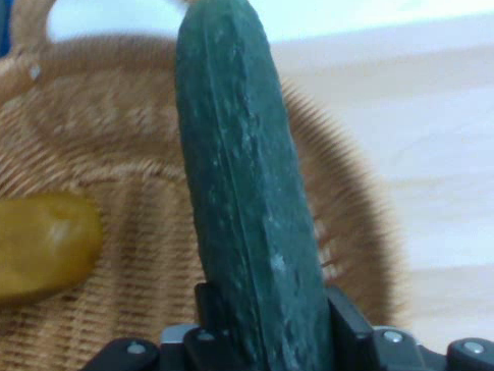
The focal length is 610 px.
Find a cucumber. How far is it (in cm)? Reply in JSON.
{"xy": [257, 243], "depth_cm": 15.3}
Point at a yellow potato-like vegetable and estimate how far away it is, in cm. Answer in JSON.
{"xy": [6, 253], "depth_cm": 29.9}
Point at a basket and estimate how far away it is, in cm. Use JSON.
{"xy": [76, 115], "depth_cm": 33.0}
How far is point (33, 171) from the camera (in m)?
0.348
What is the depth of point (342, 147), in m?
0.265
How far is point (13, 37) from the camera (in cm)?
29.6
